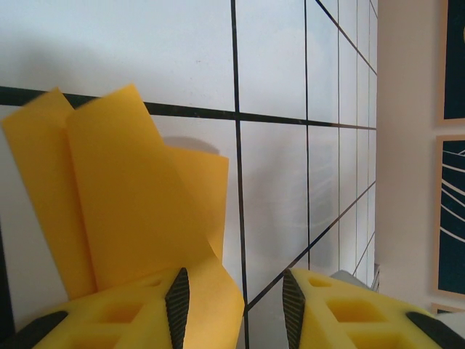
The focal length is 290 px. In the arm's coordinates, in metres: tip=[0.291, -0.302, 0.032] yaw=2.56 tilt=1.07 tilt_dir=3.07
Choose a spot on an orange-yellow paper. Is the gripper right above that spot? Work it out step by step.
Orange-yellow paper: at (147, 227)
Where the gripper would land: (185, 268)
Error right in the image ≈ -0.017 m
Error up in the image ≈ 0.018 m
Image right, in the arm's axes = (cos(yaw), sin(yaw)) = (cos(2.56), sin(2.56)) = (-0.836, 0.549)
Image up, in the arm's axes = (-sin(yaw), cos(yaw)) = (-0.549, -0.836)
Move = error right · image right + error up · image up = -0.017 · (-0.836, 0.549) + 0.018 · (-0.549, -0.836) = (0.004, -0.024) m
Goal = tip + move = (0.291, -0.302) + (0.004, -0.024) = (0.295, -0.326) m
Length of the move = √(0.004² + (-0.024)²) = 0.024 m
Lined up (within 0.02 m)? 0.024 ≥ 0.02, so no
